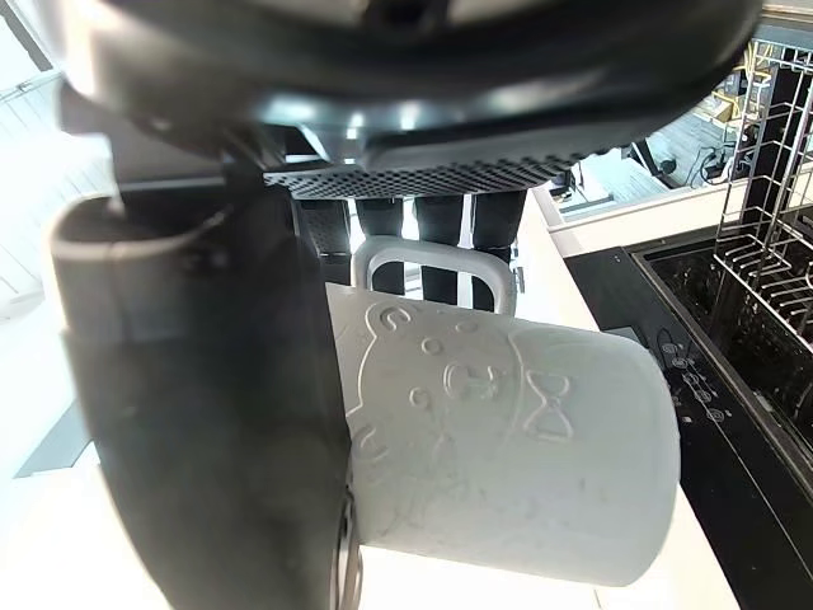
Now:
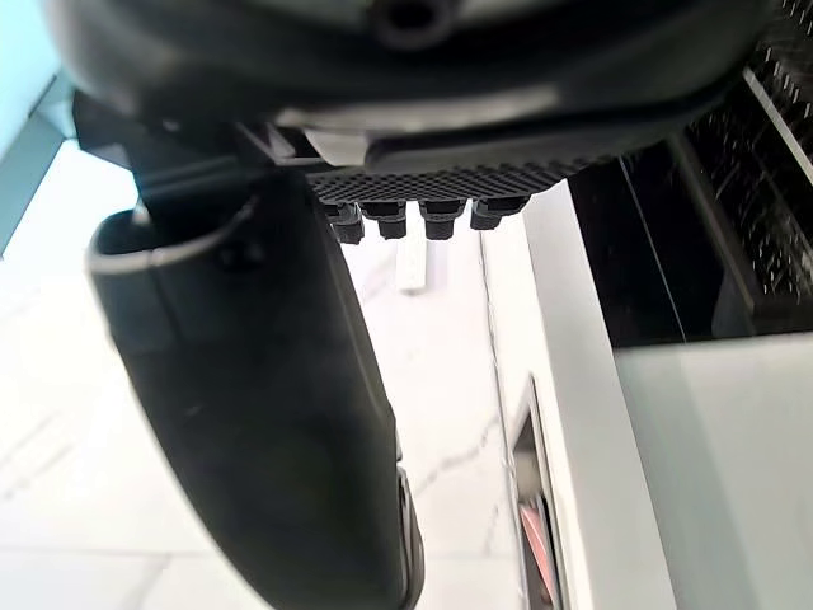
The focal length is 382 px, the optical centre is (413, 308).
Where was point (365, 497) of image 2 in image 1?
on the gripper
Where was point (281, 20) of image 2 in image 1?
on the gripper
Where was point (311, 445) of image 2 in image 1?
on the gripper
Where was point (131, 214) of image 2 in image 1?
on the gripper
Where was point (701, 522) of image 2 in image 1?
out of view
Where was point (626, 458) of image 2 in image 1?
out of view
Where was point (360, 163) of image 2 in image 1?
on the gripper
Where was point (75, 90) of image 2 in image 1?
on the gripper
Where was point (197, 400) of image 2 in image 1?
on the gripper
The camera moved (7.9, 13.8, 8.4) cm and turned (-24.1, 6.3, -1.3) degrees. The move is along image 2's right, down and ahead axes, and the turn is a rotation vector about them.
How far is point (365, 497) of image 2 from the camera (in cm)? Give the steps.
Match in image 1: it moves with the camera, so can't triangulate
Estimated depth ≈ 6.3 cm
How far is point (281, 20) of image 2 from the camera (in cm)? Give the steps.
Match in image 1: it moves with the camera, so can't triangulate
Estimated depth ≈ 4.3 cm
